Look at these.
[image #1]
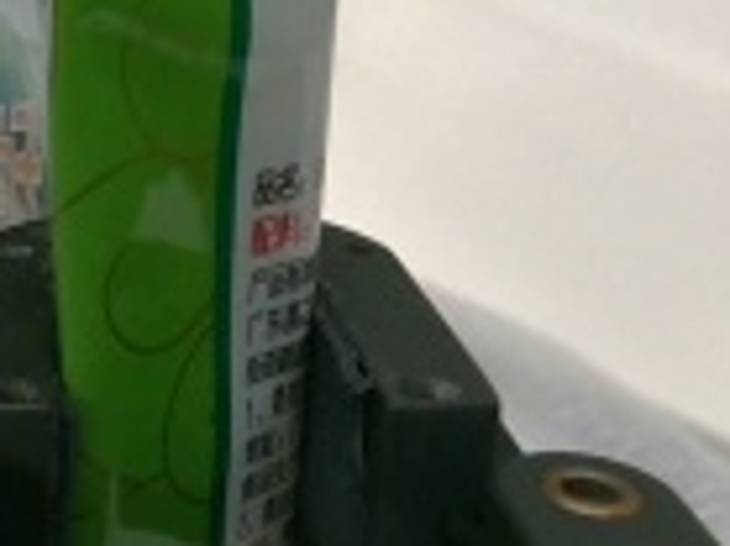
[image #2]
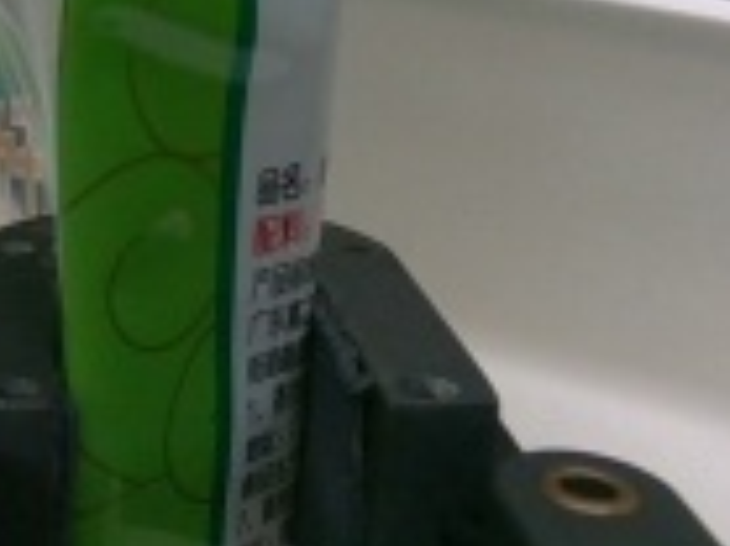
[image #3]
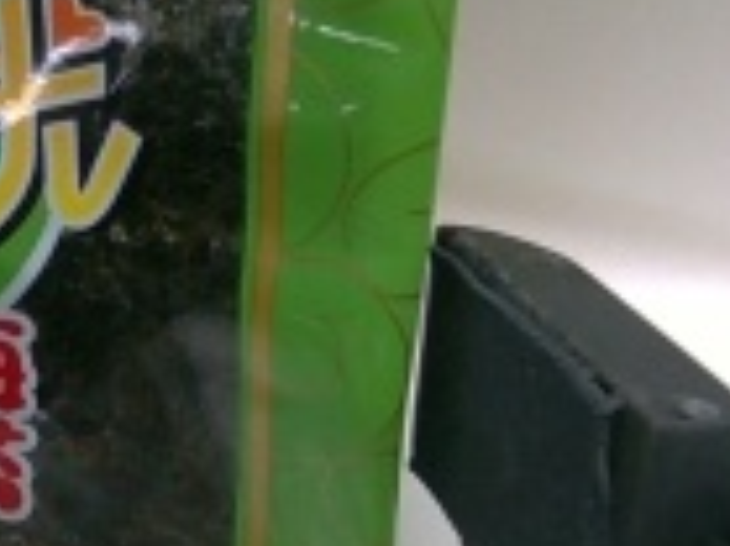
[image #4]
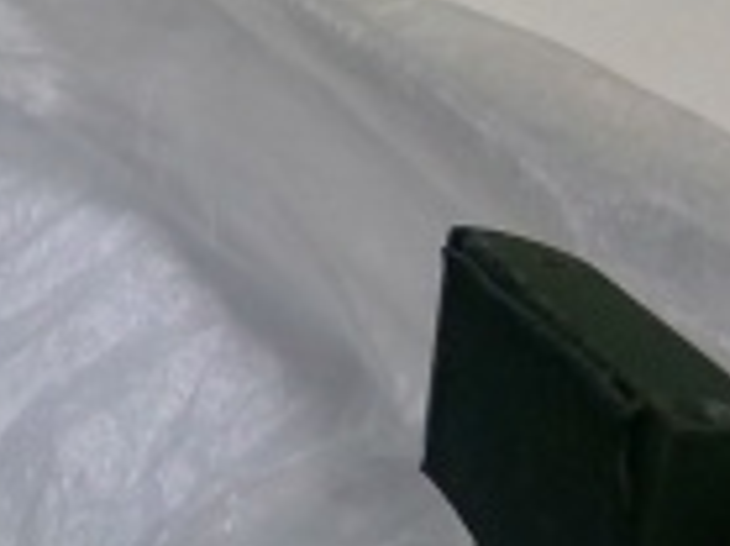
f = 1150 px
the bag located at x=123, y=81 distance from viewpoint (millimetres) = 246
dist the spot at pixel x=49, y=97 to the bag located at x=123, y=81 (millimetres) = 17
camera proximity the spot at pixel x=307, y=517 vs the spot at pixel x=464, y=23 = spot at pixel x=307, y=517
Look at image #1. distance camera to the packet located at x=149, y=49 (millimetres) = 70
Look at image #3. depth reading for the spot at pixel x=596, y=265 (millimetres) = 158
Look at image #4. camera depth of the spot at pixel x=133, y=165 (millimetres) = 233
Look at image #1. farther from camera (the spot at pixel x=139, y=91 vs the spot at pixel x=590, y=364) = spot at pixel x=590, y=364
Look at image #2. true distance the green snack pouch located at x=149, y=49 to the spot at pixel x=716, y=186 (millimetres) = 126
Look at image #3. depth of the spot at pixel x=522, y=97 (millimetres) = 136
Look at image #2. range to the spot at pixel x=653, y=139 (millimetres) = 176
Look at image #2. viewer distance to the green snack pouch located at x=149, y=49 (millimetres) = 70
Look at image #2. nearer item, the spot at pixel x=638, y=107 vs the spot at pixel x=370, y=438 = spot at pixel x=370, y=438
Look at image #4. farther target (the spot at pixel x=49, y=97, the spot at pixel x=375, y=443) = spot at pixel x=49, y=97
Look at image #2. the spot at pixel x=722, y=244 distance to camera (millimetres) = 188
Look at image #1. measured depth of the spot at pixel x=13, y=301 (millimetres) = 88
